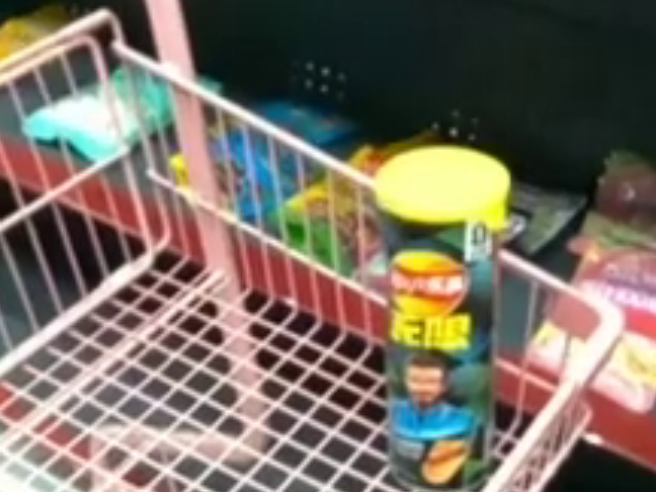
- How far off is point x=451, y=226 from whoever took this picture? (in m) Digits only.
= 0.520
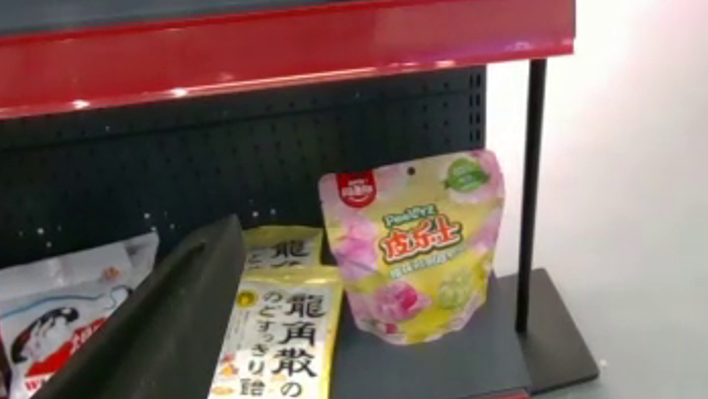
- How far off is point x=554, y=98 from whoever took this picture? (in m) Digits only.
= 1.928
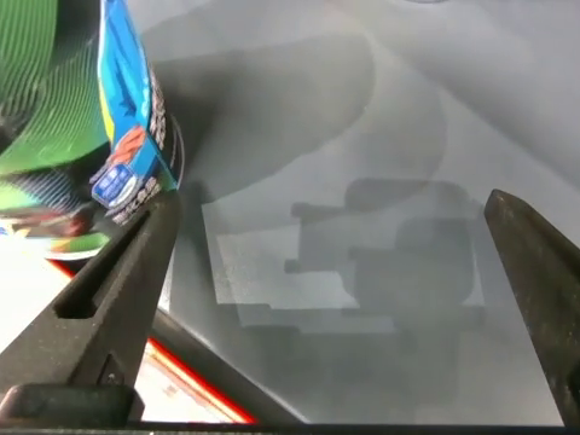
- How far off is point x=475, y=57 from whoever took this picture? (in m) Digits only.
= 0.175
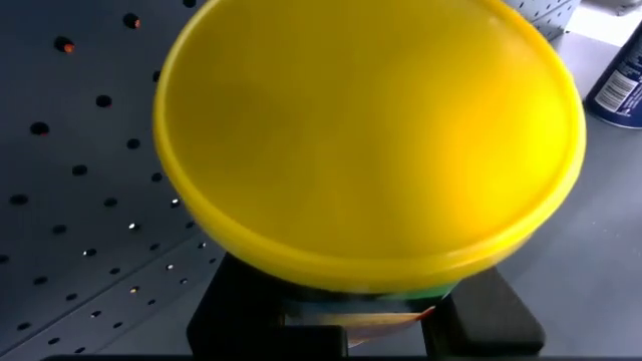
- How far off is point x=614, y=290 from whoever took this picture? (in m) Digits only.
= 0.218
